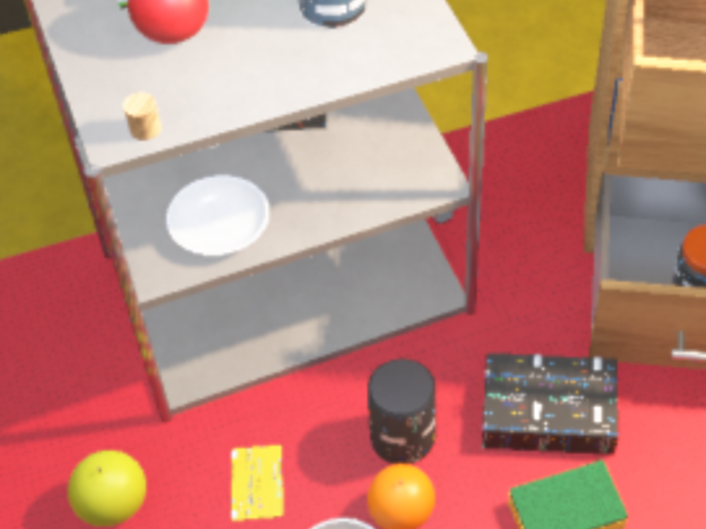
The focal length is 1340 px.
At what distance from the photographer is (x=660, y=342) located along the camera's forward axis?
1.51 metres

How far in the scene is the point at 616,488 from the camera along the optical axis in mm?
1435

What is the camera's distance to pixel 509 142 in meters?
1.78

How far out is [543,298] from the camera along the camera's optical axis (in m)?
1.63

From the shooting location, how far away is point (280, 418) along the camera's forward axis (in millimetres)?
1548

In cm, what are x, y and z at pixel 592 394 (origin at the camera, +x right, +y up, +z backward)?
(27.0, -14.7, -149.5)

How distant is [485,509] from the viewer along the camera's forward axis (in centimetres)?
146.5

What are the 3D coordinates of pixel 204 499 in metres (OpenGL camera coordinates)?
(-0.158, -0.253, -1.493)

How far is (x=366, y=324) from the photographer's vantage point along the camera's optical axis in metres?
1.60

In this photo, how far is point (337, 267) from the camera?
1.65 metres

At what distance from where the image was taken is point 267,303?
162.7cm

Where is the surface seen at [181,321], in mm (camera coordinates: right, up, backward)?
(-199, -67, -1617)
